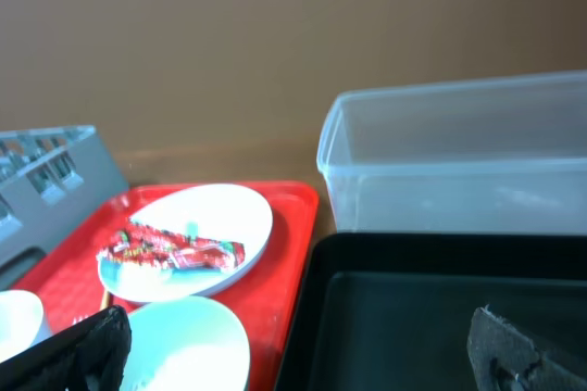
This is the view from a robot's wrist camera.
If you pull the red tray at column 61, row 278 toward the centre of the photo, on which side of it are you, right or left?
right
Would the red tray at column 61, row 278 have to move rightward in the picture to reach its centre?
yes
